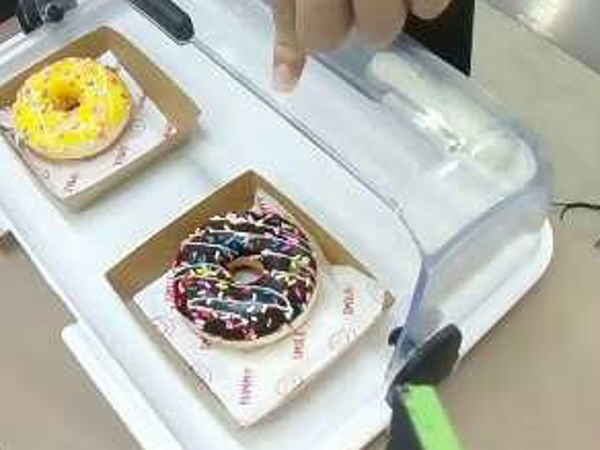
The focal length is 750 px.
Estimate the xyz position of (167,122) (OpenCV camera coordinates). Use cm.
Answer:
(-9.5, -7.5, 53.5)

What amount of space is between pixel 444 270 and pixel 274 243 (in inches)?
5.75

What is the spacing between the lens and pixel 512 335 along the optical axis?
1.497 ft

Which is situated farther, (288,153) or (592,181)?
(592,181)

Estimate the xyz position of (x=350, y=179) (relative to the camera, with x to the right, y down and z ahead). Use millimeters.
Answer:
(35, -30, 514)

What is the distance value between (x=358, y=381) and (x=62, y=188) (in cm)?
25.2

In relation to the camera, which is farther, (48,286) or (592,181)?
(592,181)

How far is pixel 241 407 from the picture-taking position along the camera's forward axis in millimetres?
423

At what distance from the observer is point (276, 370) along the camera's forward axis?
1.423 ft

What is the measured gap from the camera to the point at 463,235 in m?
0.340

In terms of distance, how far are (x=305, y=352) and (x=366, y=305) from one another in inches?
1.86

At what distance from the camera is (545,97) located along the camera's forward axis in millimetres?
1526

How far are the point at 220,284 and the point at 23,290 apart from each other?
152mm

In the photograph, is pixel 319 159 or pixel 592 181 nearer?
pixel 319 159

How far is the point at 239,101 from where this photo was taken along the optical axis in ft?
1.830

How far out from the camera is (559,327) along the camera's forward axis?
0.454 metres

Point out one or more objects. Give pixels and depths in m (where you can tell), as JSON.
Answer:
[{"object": "raised clear lid", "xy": [409, 109]}, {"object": "white display tray", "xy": [103, 370], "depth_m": 0.454}]

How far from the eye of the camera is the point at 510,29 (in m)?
1.638
